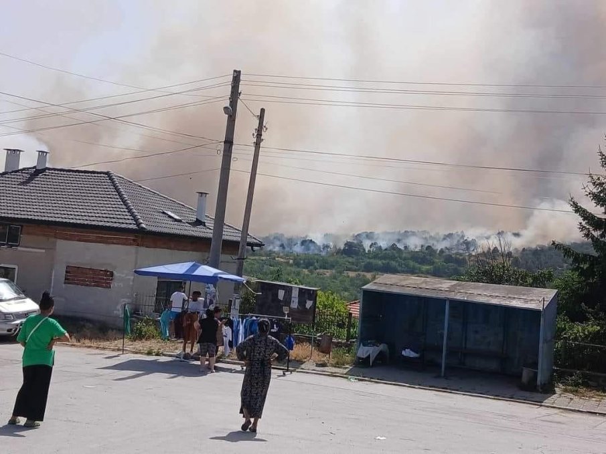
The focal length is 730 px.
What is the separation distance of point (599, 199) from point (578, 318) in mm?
4087

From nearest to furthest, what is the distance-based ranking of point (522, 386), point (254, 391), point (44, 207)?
point (254, 391) → point (522, 386) → point (44, 207)

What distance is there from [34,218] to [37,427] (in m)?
16.2

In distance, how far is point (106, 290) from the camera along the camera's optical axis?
74.2 ft

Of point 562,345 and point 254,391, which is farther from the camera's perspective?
point 562,345

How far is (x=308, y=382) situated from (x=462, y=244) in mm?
64838

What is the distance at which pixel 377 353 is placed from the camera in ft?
61.8

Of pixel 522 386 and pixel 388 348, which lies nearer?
pixel 522 386

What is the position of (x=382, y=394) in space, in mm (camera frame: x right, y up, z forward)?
(1586, -3359, 14656)

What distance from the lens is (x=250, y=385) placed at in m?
9.28

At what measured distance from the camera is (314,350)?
65.1ft

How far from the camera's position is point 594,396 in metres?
16.5

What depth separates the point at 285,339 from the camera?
1728cm

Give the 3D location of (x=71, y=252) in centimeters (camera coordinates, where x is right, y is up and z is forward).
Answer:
(-734, -81, 2312)

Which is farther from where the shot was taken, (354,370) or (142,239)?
(142,239)

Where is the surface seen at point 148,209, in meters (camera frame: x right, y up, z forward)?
(-5.60, 0.63, 26.44)

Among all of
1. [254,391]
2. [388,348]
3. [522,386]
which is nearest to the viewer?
[254,391]

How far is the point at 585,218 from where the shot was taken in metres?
25.2

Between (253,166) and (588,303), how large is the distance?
12022mm

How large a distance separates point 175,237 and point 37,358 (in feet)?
52.7

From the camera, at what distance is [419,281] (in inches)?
773

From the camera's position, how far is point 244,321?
57.1ft

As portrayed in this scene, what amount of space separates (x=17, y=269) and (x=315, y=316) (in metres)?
10.2
